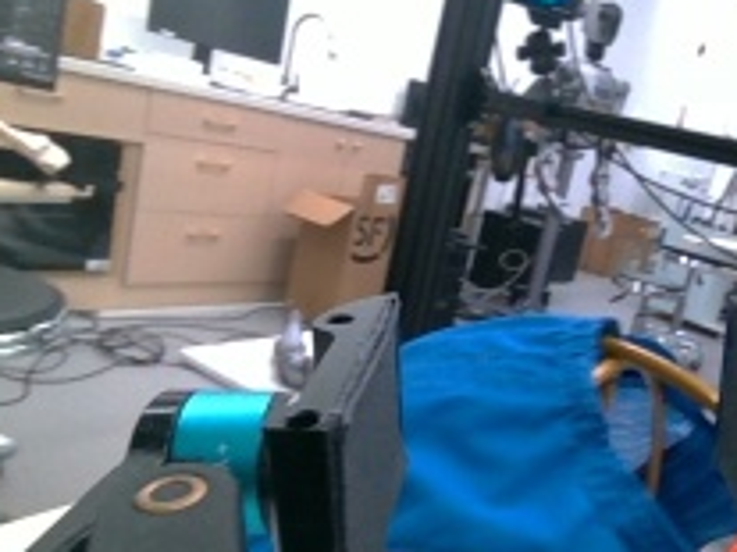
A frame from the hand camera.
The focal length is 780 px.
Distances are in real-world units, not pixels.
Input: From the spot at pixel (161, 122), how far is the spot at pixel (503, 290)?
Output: 5.9 ft
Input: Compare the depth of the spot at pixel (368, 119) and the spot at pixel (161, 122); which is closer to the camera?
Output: the spot at pixel (161, 122)
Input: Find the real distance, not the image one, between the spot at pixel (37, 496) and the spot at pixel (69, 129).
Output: 4.5 ft
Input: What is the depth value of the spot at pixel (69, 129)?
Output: 8.8 ft
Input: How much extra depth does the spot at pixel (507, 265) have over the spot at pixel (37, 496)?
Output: 7.0 ft
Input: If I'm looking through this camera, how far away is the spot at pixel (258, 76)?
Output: 11.3 ft
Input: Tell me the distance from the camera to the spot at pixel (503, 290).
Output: 12.6 ft
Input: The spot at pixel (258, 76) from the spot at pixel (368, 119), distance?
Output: 1.7 ft
